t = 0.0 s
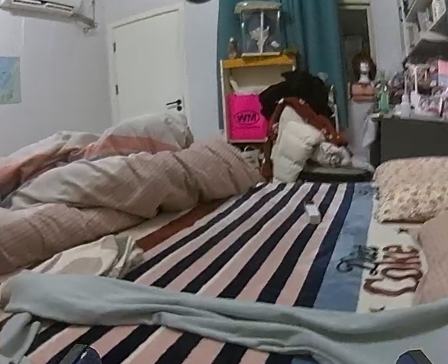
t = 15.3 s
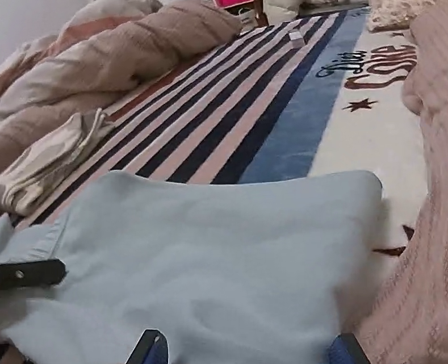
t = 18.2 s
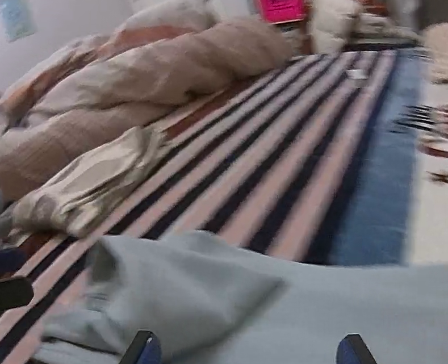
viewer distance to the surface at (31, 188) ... 0.69 metres
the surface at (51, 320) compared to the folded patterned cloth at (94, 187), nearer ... The surface at (51, 320)
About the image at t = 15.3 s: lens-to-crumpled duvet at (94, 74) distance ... 0.86 metres
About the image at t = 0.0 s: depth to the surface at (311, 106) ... 2.18 metres
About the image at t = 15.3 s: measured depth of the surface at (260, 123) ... 0.44 metres
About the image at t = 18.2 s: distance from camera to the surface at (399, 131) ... 0.50 metres
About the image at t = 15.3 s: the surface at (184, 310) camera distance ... 0.15 metres
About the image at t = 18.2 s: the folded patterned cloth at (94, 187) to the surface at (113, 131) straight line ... 0.34 metres
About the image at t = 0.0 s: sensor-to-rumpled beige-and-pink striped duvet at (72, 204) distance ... 0.87 metres
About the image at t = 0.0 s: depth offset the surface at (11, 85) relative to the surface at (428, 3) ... 0.84 metres
